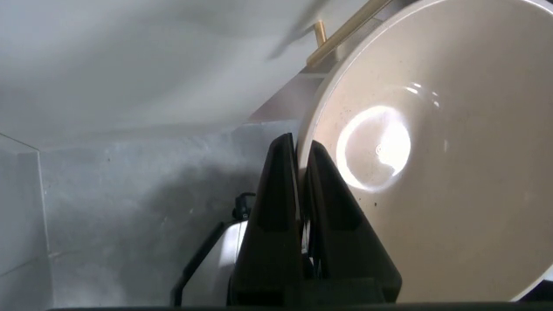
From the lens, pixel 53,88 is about 27.0 cm away.
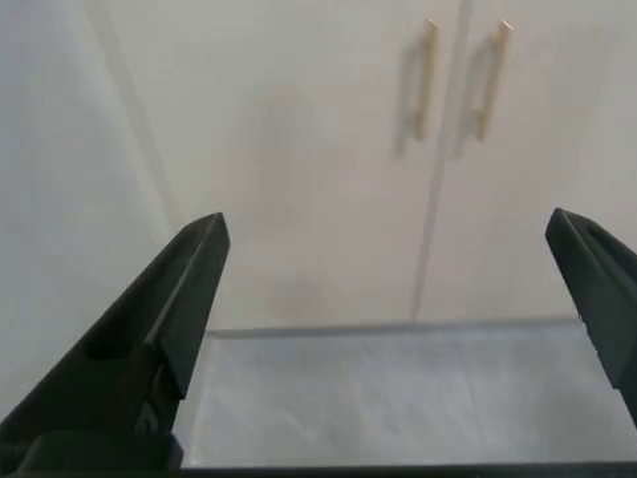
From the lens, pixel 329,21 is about 48.7 cm away.
